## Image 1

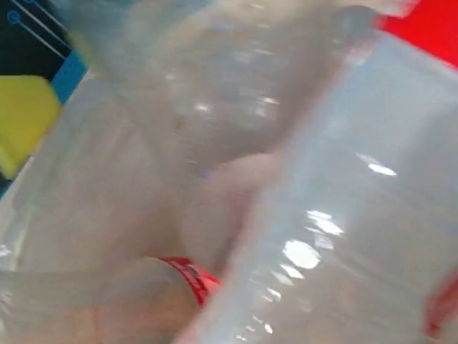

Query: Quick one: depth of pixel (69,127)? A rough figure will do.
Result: Its depth is about 0.26 m.
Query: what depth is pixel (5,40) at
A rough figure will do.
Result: I'd estimate 0.73 m.
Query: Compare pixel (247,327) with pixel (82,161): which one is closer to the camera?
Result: Pixel (247,327).
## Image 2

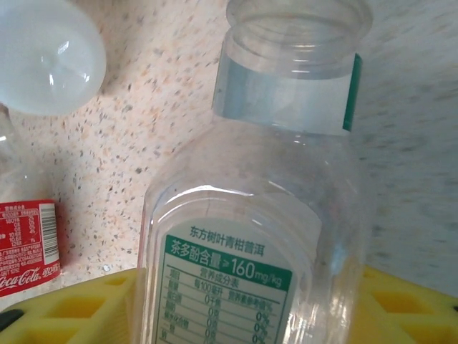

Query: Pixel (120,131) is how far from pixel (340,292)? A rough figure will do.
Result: Somewhere around 0.14 m.
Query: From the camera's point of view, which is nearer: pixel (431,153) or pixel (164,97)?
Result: Should be pixel (431,153).
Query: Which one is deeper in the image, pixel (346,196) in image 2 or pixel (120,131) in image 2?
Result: Pixel (120,131) in image 2.
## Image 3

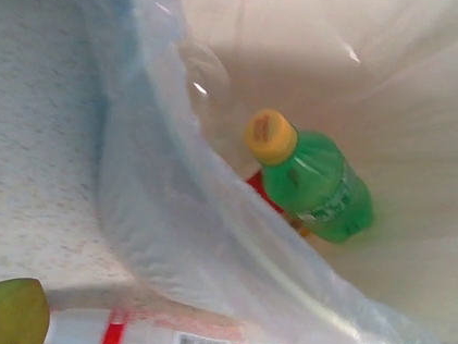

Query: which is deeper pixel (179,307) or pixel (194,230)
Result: Pixel (179,307) is further.
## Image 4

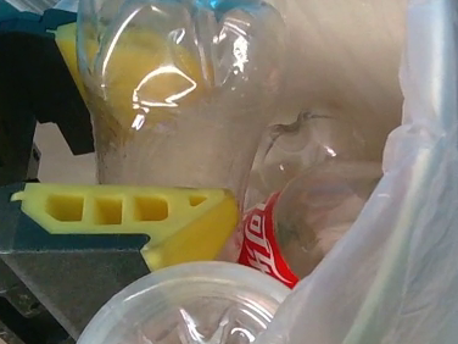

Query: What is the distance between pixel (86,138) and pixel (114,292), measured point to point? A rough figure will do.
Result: approx 0.11 m
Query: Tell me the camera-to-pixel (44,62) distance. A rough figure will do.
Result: 0.21 m.
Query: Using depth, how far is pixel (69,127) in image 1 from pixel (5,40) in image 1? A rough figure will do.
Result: Estimated: 0.55 m.
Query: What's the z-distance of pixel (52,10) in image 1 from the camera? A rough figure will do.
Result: The camera is 0.76 m from pixel (52,10) in image 1.
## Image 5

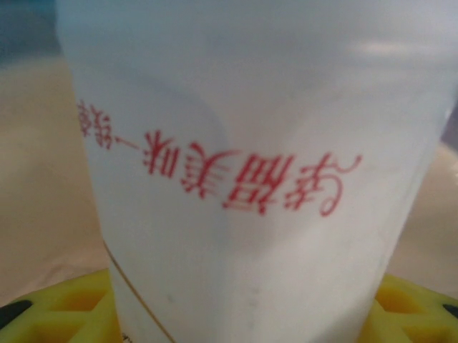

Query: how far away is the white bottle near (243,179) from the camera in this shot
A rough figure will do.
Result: Estimated at 0.05 m.
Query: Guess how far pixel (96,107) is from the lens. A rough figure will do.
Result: The depth is 0.05 m.
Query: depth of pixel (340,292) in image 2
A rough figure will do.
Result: Somewhere near 0.08 m.
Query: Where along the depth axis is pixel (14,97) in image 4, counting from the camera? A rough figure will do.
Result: Depth: 0.20 m.
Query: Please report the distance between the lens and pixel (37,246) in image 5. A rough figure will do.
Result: 0.13 m.
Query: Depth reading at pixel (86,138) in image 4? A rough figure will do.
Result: Pixel (86,138) in image 4 sits about 0.23 m away.
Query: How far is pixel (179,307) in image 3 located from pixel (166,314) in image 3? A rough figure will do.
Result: 0.03 m or so.
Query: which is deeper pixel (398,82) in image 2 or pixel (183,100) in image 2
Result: Pixel (183,100) in image 2 is the farther one.
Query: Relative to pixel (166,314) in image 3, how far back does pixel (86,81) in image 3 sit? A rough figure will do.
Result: Close to 0.07 m.
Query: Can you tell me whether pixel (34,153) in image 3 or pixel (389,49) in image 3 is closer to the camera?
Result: Pixel (389,49) in image 3 sits closer.
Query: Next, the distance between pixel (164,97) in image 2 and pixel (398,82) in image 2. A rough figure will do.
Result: It's about 0.11 m.
